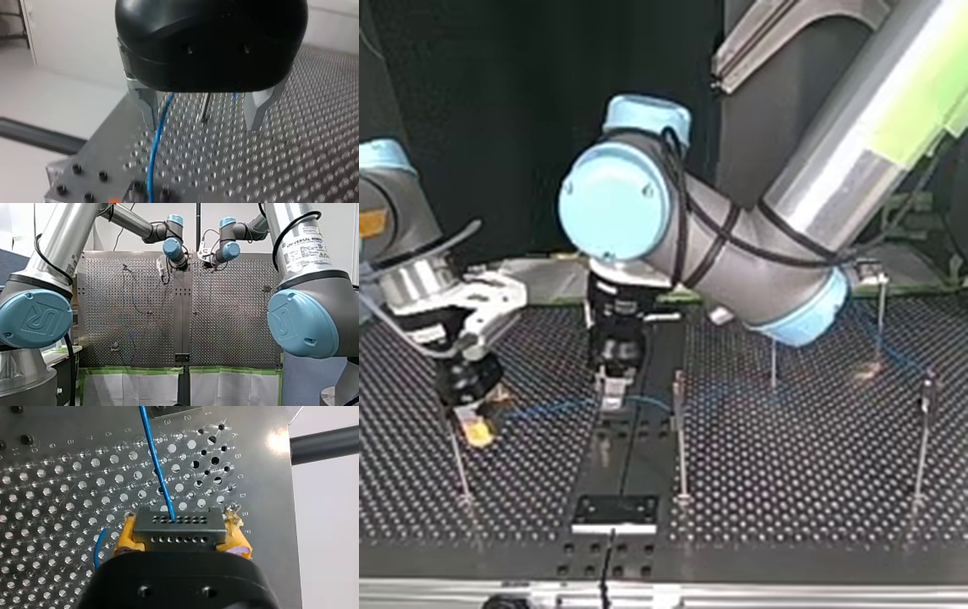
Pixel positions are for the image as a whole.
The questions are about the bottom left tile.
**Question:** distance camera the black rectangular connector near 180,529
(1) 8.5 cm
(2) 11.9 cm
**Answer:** 2

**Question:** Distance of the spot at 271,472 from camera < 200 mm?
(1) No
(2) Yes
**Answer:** 1

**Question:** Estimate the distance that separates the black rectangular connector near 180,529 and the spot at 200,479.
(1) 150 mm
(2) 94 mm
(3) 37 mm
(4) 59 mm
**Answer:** 1

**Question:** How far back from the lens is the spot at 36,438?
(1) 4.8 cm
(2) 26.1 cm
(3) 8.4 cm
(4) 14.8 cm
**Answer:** 2

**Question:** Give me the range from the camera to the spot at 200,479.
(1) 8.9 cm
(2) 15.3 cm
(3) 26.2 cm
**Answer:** 3

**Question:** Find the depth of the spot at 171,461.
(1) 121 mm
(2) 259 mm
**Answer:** 2

